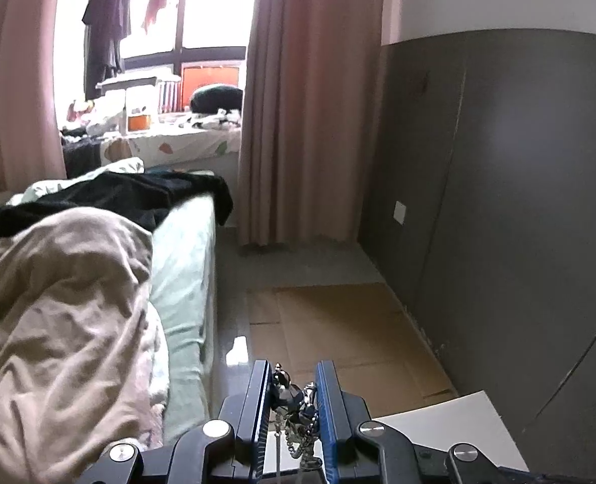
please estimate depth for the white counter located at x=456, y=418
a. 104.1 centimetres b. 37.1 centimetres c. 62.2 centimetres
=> b.
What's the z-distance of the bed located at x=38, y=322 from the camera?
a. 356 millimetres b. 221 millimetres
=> a.
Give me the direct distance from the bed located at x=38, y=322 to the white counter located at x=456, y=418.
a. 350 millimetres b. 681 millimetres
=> b.
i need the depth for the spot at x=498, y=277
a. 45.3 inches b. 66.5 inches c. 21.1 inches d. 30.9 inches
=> d.
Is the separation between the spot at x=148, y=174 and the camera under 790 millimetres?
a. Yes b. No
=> b.
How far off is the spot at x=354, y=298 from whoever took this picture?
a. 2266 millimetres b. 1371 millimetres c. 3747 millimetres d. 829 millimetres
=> b.
